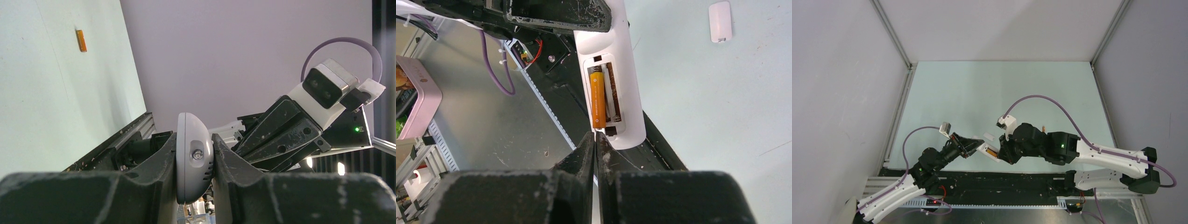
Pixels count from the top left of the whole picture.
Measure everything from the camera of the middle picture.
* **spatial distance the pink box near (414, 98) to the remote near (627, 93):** 65.2 cm
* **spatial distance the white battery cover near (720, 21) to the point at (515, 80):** 41.2 cm
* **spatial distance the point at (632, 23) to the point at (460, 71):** 46.6 cm
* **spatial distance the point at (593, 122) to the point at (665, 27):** 26.3 cm
